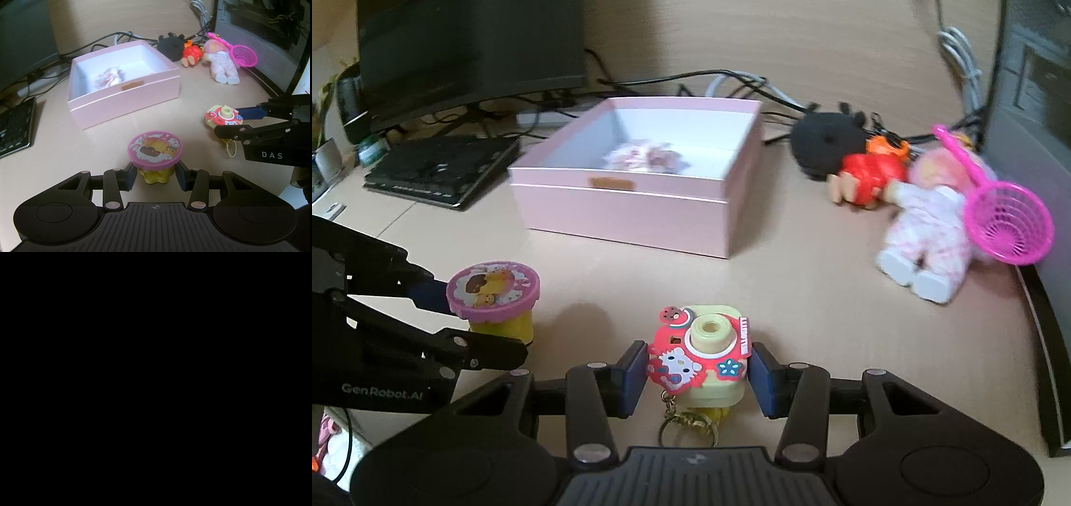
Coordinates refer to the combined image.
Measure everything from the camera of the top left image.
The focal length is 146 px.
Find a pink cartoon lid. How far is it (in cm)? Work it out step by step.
Pixel: (155, 150)
Edges: (127, 151), (182, 151)
Apparent span = 182 - 127 = 55 px
Real span ~ 4.9 cm
Depth = focal length * real span / apparent span = 146 * 4.9 / 55 = 13.0 cm
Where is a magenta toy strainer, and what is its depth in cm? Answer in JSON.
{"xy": [244, 55], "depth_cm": 31.8}
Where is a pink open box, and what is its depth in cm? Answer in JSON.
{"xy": [124, 101], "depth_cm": 23.1}
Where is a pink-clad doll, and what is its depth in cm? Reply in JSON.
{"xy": [222, 64], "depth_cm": 31.1}
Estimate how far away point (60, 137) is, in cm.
22.8
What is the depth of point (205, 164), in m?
0.195
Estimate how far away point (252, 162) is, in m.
0.191
